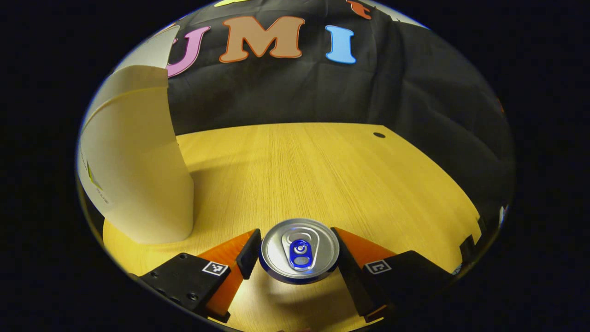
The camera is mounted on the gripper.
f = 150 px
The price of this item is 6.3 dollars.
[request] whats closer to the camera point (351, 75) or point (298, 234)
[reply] Point (298, 234), it seems.
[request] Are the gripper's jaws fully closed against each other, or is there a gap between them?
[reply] There is a gap between them
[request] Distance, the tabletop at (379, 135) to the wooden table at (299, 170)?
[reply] Approximately 0.425m.
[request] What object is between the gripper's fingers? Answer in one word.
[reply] Can
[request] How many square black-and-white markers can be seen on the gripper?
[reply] Two
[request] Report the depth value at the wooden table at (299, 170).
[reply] Somewhere near 0.315m.
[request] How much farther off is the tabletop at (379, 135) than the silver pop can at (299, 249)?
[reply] 0.421m farther.
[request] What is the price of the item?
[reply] 6.3 dollars
